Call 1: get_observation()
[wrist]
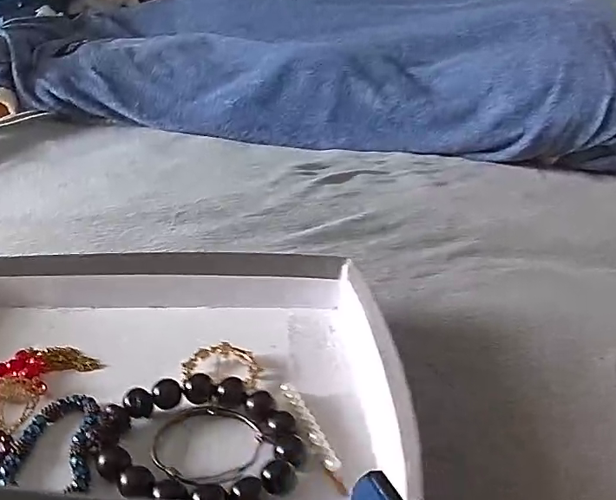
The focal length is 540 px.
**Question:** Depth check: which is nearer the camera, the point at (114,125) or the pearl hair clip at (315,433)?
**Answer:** The pearl hair clip at (315,433)

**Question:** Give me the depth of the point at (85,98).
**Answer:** 938 mm

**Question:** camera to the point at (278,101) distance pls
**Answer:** 927 mm

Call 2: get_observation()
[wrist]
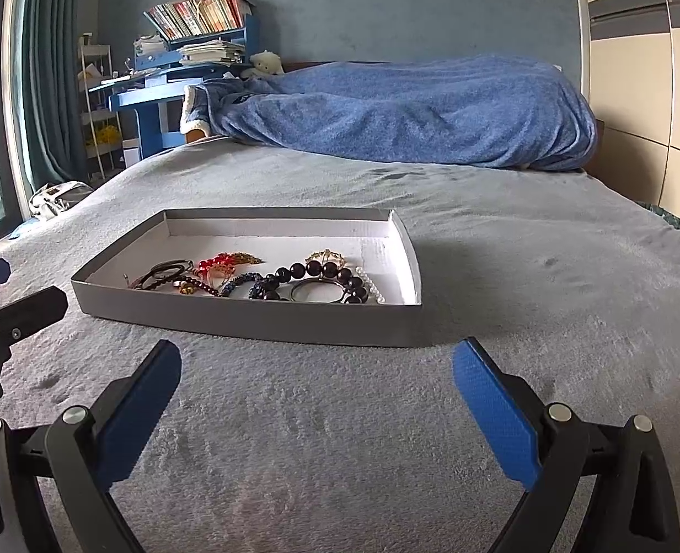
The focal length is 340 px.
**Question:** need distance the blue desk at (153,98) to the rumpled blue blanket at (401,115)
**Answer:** 1234 mm

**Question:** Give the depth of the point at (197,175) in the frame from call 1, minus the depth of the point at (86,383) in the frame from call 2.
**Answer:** 453 mm

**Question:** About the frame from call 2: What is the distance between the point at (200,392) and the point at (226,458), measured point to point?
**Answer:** 53 mm

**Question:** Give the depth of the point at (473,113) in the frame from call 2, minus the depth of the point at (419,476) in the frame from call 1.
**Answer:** 726 mm

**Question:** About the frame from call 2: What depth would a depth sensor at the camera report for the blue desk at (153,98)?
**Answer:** 1318 mm

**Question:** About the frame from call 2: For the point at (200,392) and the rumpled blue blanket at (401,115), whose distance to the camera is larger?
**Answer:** The rumpled blue blanket at (401,115)

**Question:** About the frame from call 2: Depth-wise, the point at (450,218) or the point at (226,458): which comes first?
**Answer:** The point at (226,458)

